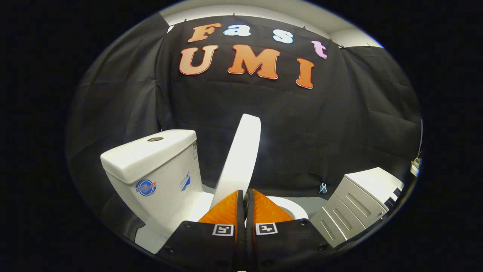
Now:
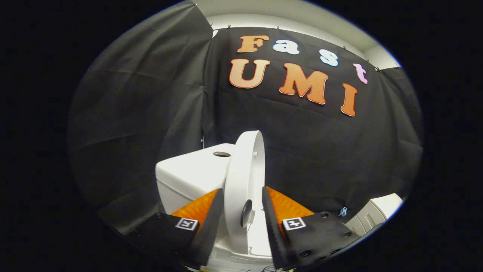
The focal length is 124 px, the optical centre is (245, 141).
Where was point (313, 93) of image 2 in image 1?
[263, 69]
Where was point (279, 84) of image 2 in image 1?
[228, 65]
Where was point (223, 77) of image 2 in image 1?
[175, 68]
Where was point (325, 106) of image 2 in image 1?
[278, 80]
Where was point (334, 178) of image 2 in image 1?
[302, 152]
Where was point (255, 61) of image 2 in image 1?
[204, 47]
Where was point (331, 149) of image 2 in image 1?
[291, 123]
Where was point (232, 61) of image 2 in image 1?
[182, 51]
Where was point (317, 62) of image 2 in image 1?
[269, 40]
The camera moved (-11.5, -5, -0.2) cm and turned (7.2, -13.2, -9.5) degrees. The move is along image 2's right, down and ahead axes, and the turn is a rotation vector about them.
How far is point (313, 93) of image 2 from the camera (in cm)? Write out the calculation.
In image 1: (263, 69)
Lens distortion: too large to triangulate
Depth ≈ 83.4 cm
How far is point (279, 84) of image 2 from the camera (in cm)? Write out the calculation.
In image 1: (228, 65)
Lens distortion: too large to triangulate
Depth ≈ 89.2 cm
